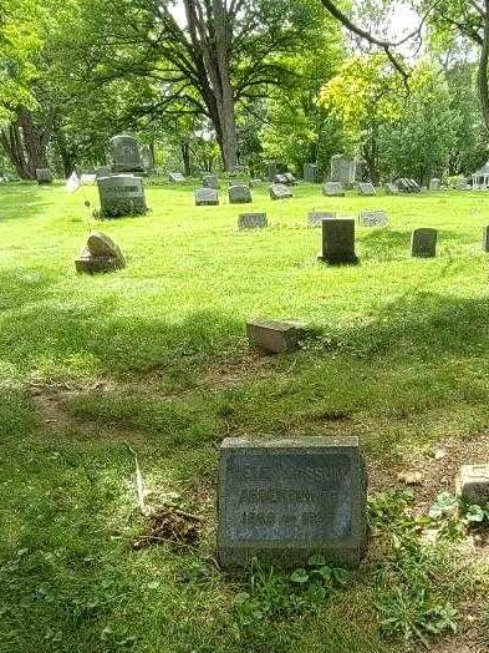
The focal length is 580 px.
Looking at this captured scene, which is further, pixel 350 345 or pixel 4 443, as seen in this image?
pixel 350 345

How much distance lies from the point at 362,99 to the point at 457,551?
7.22m

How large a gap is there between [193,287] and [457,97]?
47156mm

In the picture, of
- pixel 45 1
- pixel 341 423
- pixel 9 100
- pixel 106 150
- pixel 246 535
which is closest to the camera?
pixel 246 535

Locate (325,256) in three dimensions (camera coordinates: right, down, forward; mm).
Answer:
(1399, -1112, 10082)

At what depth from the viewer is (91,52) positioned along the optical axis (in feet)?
108

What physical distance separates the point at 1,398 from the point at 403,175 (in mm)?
48390

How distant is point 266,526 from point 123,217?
15180 millimetres

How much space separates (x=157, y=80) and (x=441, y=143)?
21.8 metres

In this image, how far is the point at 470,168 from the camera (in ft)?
175

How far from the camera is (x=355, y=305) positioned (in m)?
7.43

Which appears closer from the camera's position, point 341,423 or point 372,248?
point 341,423

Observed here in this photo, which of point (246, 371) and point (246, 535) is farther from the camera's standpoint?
point (246, 371)

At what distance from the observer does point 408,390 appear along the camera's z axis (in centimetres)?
490

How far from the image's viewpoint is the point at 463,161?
52439mm

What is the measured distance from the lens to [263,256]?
11085 mm

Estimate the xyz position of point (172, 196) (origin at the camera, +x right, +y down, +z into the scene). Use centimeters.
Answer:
(-242, -445, 2319)

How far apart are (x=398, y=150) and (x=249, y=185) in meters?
23.2

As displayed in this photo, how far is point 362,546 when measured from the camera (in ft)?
9.73

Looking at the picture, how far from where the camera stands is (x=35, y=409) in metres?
5.34

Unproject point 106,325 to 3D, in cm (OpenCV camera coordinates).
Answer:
(-159, 6, 740)

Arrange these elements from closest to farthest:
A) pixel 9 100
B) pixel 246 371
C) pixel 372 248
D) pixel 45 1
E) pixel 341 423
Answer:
1. pixel 341 423
2. pixel 246 371
3. pixel 372 248
4. pixel 9 100
5. pixel 45 1

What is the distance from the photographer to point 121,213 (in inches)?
688
